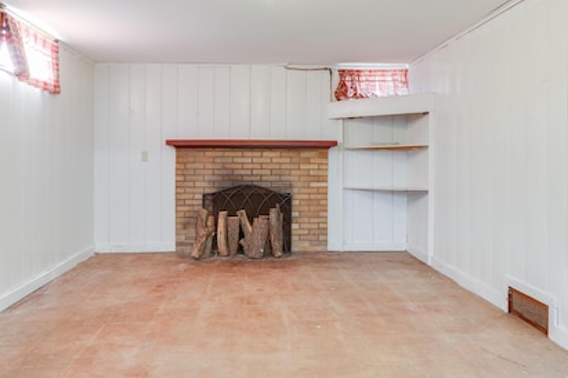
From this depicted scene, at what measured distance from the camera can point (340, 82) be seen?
17.4ft

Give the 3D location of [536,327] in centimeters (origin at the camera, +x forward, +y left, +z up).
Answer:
(308, -172, -93)

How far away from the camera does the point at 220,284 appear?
4.02 m

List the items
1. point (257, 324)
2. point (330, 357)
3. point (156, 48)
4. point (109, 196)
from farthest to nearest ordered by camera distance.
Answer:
1. point (109, 196)
2. point (156, 48)
3. point (257, 324)
4. point (330, 357)

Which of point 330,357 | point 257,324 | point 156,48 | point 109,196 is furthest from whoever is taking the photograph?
point 109,196

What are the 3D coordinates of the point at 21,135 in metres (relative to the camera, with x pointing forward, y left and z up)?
(3.40, 2.23, 0.45)

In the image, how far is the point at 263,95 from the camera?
5.22 meters

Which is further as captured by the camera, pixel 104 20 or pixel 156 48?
pixel 156 48

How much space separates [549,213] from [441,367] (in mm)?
1256

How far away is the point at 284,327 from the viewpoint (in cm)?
305

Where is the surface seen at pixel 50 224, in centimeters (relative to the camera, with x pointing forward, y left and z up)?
(401, 228, -34)

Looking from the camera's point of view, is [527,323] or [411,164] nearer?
[527,323]

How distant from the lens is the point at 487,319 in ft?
10.7

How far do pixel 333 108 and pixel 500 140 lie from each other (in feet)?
7.29

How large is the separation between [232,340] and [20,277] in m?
2.00

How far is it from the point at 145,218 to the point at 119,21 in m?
2.59

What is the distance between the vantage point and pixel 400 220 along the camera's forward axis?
5.56 metres

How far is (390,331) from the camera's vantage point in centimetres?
301

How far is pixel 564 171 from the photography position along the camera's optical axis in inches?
107

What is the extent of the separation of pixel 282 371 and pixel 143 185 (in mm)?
3431

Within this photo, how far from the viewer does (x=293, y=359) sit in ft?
8.50

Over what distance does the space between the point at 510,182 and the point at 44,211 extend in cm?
402

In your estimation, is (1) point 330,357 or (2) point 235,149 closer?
(1) point 330,357
